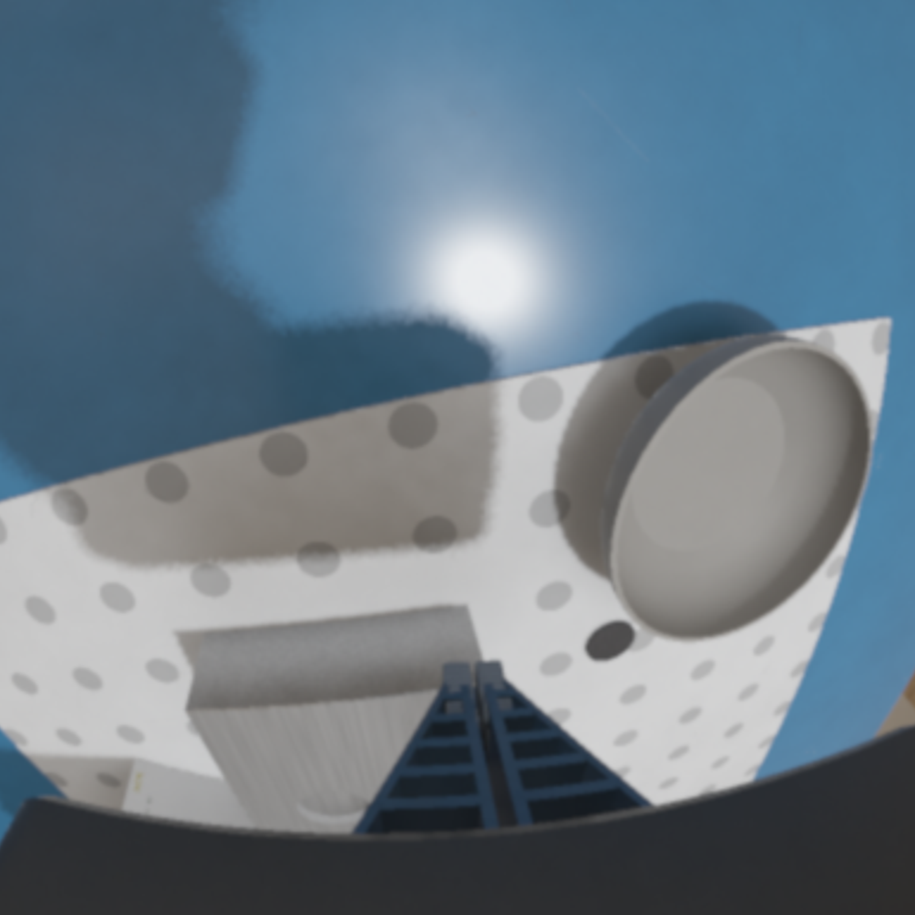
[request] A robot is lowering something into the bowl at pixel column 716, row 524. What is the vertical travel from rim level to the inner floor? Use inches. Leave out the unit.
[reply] 1.1
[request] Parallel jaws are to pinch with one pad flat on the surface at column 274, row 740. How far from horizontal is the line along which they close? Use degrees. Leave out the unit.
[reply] 90
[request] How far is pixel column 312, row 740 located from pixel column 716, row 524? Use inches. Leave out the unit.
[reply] 6.1
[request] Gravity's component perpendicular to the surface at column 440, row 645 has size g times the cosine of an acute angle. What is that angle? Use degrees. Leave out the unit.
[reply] 90
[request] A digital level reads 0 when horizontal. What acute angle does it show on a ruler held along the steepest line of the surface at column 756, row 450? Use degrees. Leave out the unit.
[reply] 0
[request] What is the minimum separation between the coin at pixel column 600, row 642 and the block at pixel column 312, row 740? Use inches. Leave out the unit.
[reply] 1.8
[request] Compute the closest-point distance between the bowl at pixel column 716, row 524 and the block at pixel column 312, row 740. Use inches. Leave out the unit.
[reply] 1.7
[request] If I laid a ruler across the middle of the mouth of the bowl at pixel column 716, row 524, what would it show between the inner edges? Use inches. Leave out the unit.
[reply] 3.9
